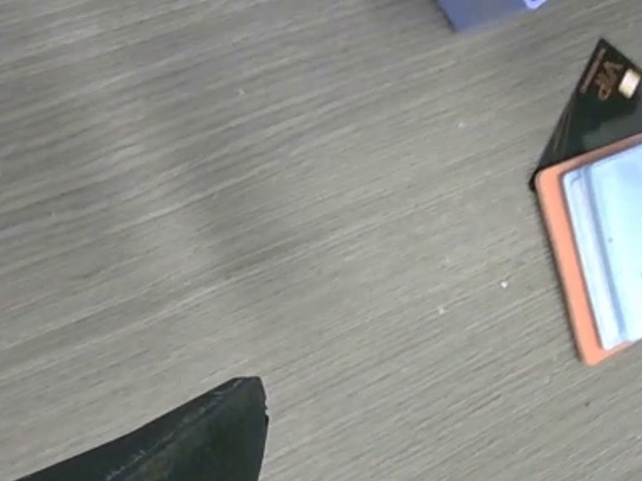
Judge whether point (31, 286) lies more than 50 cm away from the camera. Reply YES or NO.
NO
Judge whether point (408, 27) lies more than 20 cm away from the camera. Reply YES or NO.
YES
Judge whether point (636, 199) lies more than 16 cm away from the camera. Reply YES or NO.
YES
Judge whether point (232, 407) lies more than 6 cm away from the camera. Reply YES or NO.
YES
